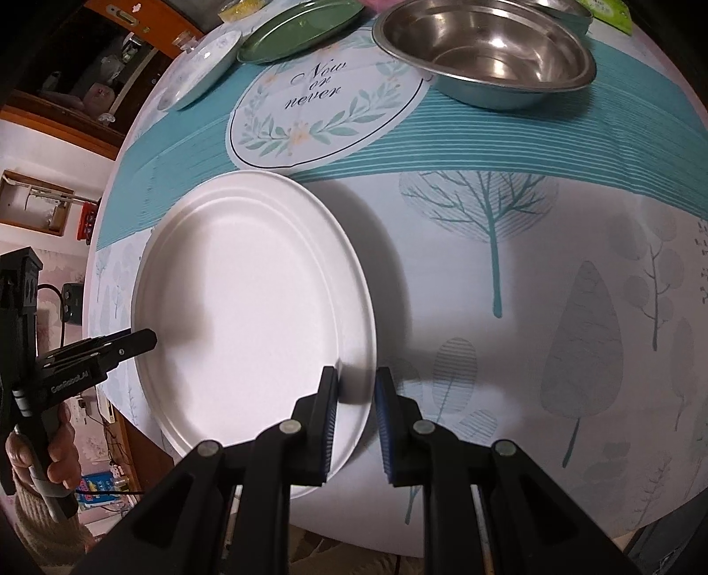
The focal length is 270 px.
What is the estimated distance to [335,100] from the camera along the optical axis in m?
0.169

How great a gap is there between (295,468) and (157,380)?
0.201 meters

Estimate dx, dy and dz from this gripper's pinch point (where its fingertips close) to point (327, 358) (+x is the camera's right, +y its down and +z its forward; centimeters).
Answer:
(-1.6, -0.8, 1.1)

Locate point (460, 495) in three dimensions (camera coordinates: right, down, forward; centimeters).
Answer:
(2.5, 4.5, 4.8)

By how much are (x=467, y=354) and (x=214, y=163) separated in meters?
0.263

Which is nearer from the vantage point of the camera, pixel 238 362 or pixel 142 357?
pixel 238 362

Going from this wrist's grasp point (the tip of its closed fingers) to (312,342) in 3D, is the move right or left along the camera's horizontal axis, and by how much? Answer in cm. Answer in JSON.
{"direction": "left", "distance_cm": 2.4}

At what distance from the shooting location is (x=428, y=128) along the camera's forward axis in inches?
5.66

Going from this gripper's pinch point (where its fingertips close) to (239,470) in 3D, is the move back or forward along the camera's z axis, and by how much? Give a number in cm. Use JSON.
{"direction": "back", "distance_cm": 6.6}

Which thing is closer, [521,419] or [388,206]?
[521,419]

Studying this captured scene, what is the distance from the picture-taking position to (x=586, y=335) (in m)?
0.106

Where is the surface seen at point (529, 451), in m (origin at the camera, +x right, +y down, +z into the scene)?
(0.097, 0.082, 0.111)

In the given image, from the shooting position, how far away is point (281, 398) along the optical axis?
0.492 ft

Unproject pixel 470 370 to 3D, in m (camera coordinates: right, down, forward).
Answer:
(0.059, 0.034, 0.128)

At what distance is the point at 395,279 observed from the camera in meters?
0.145

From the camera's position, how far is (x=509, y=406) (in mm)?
119

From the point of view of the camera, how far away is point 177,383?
0.598 ft

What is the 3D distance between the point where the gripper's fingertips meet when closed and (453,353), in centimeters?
5.1

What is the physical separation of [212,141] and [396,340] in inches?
10.53

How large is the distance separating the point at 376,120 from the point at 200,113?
25.8 cm

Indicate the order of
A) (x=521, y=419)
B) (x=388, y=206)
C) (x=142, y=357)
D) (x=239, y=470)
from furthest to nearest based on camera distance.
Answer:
(x=142, y=357), (x=388, y=206), (x=521, y=419), (x=239, y=470)

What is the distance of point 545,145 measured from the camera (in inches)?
4.60

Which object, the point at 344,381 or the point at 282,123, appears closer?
the point at 344,381

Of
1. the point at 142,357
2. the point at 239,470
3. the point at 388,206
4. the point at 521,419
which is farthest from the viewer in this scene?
the point at 142,357

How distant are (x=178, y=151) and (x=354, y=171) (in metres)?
0.257

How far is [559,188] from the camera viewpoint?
0.114m

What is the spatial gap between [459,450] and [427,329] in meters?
0.078
